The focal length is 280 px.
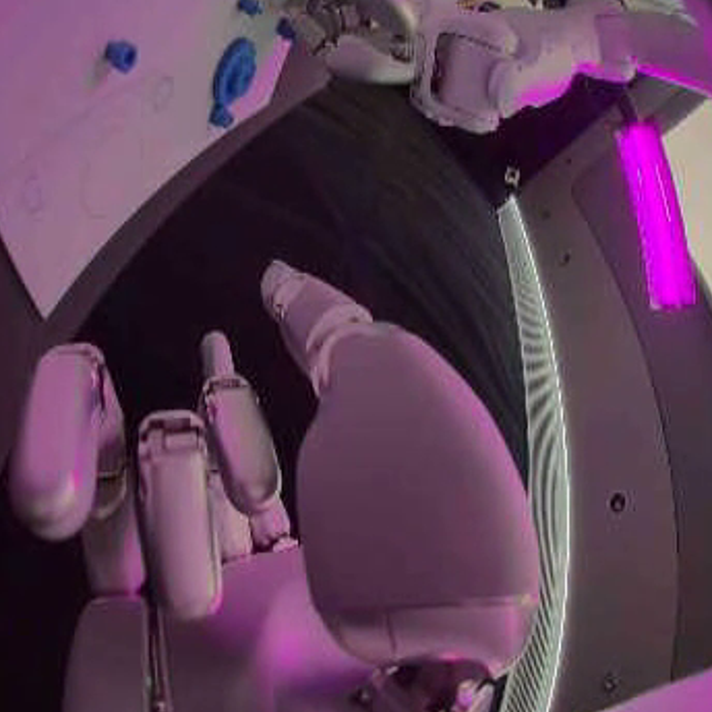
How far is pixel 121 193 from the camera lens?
6.26 inches

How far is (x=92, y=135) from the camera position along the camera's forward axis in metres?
0.100

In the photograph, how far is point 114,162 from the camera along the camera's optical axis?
13.4 cm

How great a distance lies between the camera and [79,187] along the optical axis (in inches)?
4.33

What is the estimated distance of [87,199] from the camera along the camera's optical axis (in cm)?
12.3

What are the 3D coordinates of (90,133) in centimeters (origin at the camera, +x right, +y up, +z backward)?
(-15.1, 11.6, -9.8)

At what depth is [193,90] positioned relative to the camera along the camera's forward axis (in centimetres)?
17.9

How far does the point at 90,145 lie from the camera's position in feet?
0.337

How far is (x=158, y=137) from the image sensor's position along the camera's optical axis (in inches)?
6.71

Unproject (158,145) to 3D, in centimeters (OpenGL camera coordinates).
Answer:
(-16.1, 15.3, -17.7)

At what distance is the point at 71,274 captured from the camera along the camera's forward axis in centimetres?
13.6

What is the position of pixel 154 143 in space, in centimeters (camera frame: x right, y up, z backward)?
(-15.9, 15.0, -16.9)
